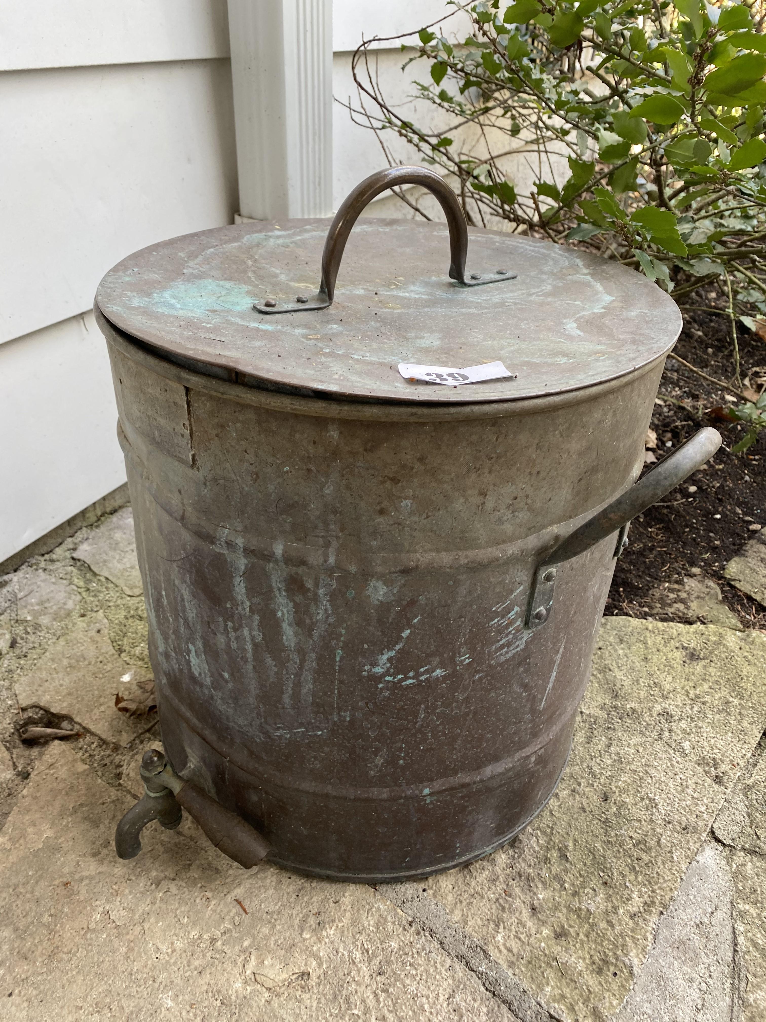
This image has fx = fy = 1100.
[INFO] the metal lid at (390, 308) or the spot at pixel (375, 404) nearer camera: the spot at pixel (375, 404)
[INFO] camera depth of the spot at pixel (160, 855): 864 millimetres
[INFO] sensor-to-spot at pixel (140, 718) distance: 995 millimetres
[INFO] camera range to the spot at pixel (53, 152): 1024 millimetres
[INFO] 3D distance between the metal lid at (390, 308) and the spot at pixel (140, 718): 471 millimetres
